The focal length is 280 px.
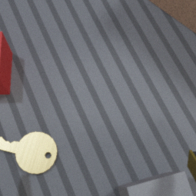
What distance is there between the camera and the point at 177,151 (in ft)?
0.584

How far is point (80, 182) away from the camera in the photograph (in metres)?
0.168

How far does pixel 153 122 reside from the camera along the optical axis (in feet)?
0.597

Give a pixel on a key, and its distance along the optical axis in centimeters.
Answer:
(29,151), 16.7 centimeters

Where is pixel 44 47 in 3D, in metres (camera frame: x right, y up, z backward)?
(-0.037, 0.035, -0.190)

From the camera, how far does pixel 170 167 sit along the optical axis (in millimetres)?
175

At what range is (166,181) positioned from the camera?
142 mm

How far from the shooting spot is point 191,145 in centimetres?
18.0

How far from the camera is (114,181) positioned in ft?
0.557

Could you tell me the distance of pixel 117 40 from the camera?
19.7cm
